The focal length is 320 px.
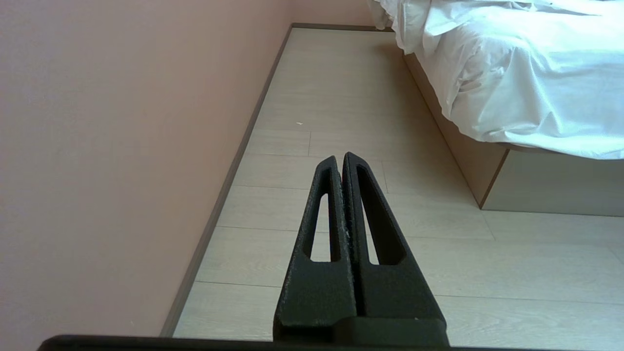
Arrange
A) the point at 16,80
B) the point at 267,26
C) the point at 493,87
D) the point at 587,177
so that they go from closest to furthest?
the point at 16,80 < the point at 493,87 < the point at 587,177 < the point at 267,26

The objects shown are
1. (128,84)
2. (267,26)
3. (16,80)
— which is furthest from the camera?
(267,26)

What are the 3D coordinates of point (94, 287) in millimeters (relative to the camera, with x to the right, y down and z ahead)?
(-318, 160, 460)

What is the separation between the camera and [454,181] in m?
1.176

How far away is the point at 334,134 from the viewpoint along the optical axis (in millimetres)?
1402

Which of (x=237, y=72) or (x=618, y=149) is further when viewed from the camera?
(x=237, y=72)

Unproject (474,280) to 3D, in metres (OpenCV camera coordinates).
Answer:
(0.442, 0.277, 0.855)

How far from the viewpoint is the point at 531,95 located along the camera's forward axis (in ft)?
2.490

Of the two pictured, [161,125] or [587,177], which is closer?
[161,125]

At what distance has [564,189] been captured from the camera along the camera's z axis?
0.993 metres

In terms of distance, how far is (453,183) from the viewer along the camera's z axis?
45.92 inches

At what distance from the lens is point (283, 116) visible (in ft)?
4.960

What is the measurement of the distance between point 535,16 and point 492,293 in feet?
2.387

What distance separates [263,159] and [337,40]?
157.1 centimetres

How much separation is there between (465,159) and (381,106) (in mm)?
581

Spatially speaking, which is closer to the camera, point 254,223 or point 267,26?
point 254,223

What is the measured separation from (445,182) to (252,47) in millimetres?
955

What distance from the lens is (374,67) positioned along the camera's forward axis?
202.6 cm

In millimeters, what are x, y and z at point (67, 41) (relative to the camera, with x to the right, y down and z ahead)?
(-301, -169, 388)

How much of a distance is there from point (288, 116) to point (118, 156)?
3.497 ft

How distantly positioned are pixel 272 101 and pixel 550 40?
1.179 meters

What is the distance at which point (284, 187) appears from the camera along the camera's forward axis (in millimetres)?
1127

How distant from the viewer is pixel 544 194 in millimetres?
1007
